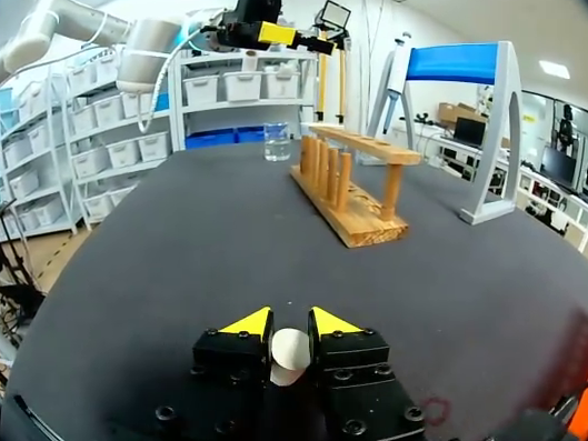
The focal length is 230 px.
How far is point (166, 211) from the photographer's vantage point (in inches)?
11.05

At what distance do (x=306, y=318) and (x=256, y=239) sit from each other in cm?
10.4

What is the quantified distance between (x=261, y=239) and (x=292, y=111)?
239.8 centimetres

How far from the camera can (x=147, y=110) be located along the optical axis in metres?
1.49

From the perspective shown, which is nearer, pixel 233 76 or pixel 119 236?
pixel 119 236

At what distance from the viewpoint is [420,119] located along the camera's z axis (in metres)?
2.08

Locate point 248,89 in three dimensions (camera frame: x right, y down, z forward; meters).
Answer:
(-0.350, -1.016, 1.592)

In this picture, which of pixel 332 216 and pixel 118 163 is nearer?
pixel 332 216

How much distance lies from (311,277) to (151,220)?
0.713 feet

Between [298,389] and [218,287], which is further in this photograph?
[218,287]

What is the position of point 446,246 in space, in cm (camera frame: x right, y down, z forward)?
(15.5, 2.5, 20.2)

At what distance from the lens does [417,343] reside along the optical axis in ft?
0.37

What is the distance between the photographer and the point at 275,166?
474 mm

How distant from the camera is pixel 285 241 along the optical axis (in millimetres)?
218

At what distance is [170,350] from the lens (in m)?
0.11

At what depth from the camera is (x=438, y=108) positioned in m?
2.69

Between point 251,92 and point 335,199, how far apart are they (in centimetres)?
171.9

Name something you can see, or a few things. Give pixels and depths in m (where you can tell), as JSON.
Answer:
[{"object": "cream stopper", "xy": [288, 354], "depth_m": 0.086}, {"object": "small beaker", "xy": [278, 142]}, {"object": "rack", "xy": [349, 182]}]
